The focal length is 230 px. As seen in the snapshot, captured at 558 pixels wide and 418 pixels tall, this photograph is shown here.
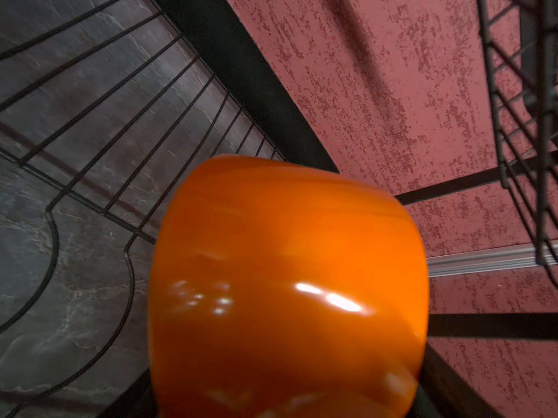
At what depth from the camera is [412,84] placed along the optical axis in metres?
0.32

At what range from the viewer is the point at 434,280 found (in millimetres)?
554

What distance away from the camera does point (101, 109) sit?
15.3cm

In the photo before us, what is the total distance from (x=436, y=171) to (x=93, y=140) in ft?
1.51

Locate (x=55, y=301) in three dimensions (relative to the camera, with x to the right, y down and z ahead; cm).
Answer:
(-10.4, 4.1, 11.8)

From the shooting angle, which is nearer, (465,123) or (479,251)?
(465,123)

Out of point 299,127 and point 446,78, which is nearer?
point 299,127

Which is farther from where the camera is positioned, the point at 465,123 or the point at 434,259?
the point at 434,259

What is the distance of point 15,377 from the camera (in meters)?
0.10

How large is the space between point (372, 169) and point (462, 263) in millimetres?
316

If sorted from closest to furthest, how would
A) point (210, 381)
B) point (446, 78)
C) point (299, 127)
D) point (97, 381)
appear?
point (210, 381) < point (97, 381) < point (299, 127) < point (446, 78)

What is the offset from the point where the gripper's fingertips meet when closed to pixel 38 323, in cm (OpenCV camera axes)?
(-11.0, -0.1, 1.6)

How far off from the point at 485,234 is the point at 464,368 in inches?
9.80

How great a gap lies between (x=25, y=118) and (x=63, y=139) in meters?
0.02

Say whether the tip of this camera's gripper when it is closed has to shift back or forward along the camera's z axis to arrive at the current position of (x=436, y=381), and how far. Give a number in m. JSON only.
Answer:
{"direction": "back", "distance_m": 0.040}

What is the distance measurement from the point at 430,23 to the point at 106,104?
0.34m

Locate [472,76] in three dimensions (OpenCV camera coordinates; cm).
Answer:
(25.1, -16.1, 28.7)

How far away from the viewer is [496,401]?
38.1 cm

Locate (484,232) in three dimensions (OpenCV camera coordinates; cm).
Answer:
(42.5, 4.6, 46.3)

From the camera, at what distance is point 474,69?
11.08 inches

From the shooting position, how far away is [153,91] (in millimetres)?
186

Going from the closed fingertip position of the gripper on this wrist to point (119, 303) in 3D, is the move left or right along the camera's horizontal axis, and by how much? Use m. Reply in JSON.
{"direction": "left", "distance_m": 0.092}

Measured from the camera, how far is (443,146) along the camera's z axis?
0.36m

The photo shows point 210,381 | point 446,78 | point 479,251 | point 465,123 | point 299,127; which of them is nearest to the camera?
point 210,381

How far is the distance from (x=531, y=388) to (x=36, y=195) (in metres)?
0.65

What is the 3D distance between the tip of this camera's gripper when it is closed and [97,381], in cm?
10.1

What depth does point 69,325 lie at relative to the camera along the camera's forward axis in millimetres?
118
